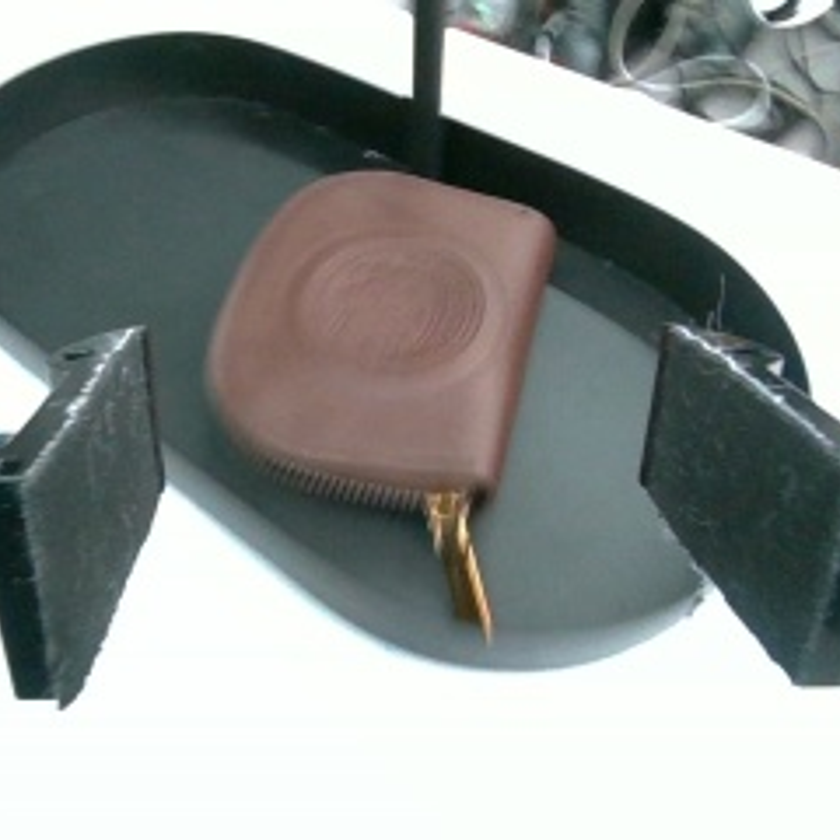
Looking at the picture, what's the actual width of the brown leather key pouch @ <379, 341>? 8.6 cm
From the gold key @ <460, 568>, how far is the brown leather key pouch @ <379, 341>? 6.2 cm
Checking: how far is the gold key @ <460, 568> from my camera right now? 18.7 cm
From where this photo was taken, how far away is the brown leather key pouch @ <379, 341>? 20.3 cm
